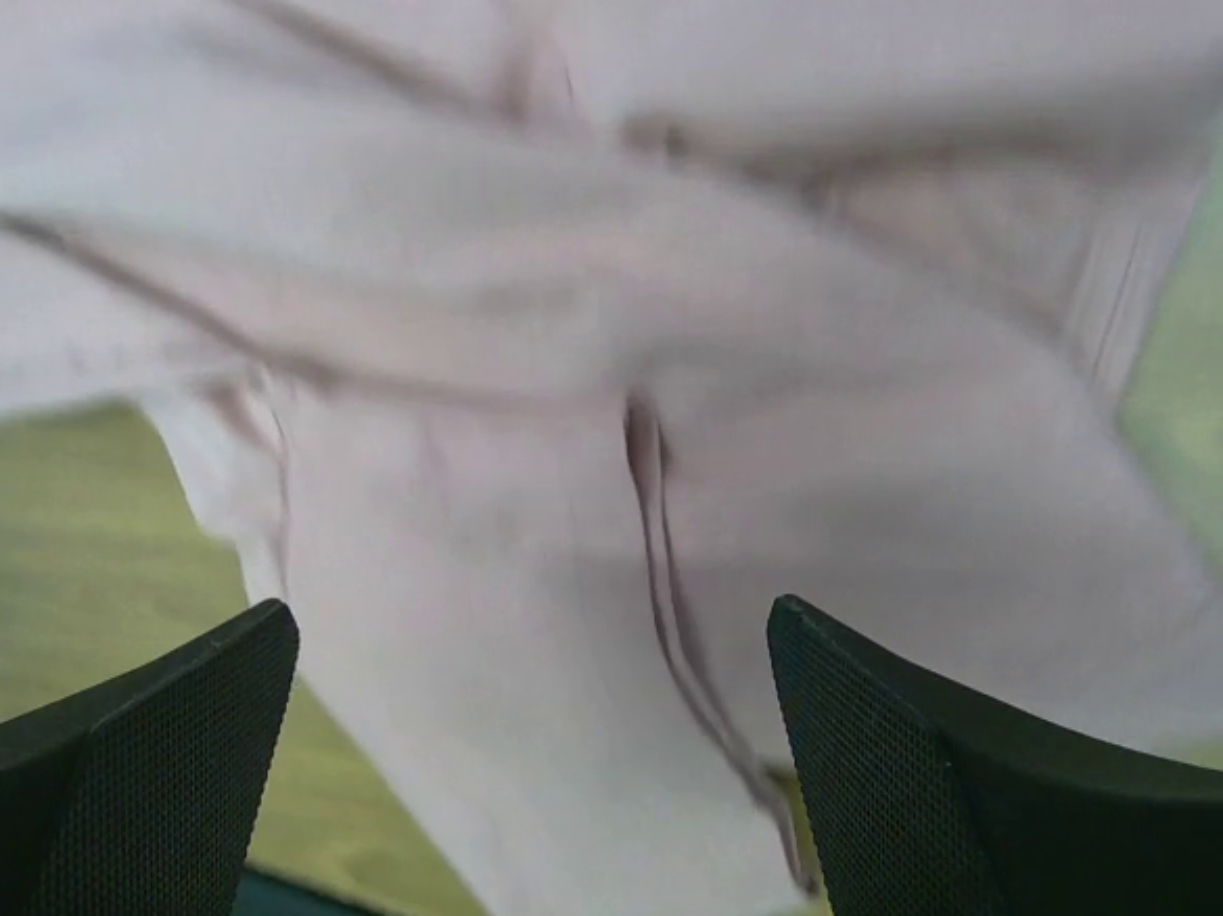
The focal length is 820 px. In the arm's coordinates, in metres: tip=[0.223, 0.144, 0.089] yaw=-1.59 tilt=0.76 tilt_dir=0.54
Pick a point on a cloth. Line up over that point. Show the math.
Cloth: at (557, 333)
Going straight down, the gripper lands at: (671, 513)
Gap right in the image ≈ -0.033 m
Gap up in the image ≈ 0.046 m
Image right, in the arm's axes = (cos(yaw), sin(yaw)) = (cos(-1.59), sin(-1.59)) = (-0.019, -1.000)
Image up, in the arm's axes = (-sin(yaw), cos(yaw)) = (1.000, -0.019)
Move = gap right × image right + gap up × image up = -0.033 × (-0.019, -1.000) + 0.046 × (1.000, -0.019) = (0.047, 0.032) m
New position = tip + move = (0.223, 0.144) + (0.047, 0.032) = (0.270, 0.176) m
Distance to move = √(0.047² + 0.032²) = 0.057 m
Lined up before moving (within 0.02 m)? 0.057 ≥ 0.02, so no
